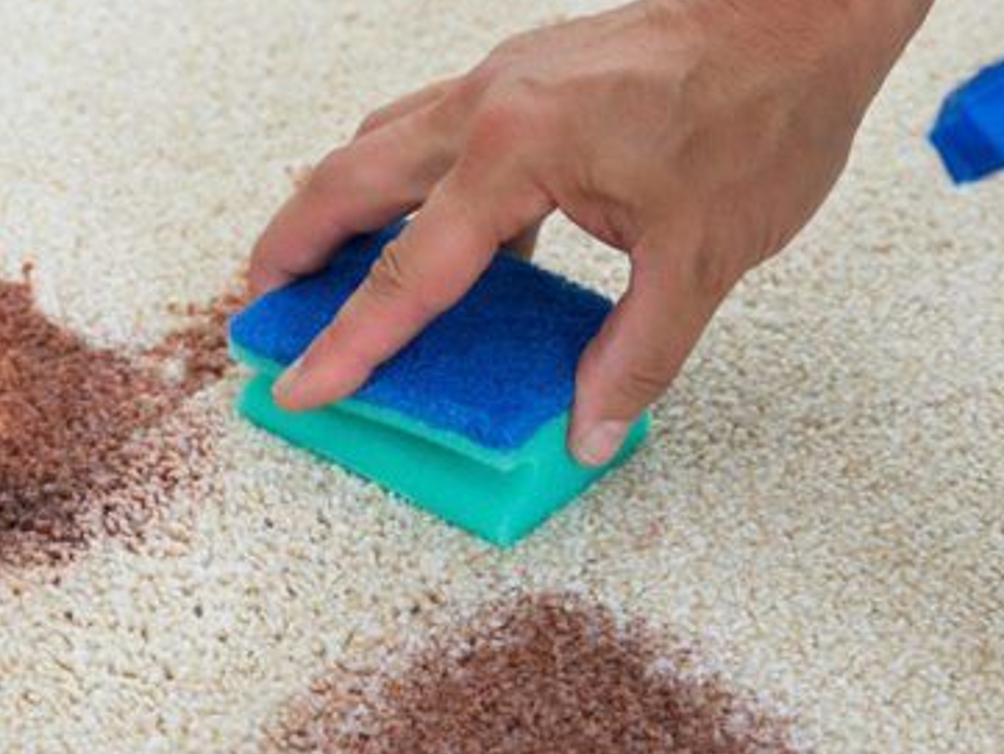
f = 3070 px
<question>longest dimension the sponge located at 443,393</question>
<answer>Approx. 9.7 cm</answer>
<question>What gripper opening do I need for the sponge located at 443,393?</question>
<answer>Approx. 5.8 cm</answer>
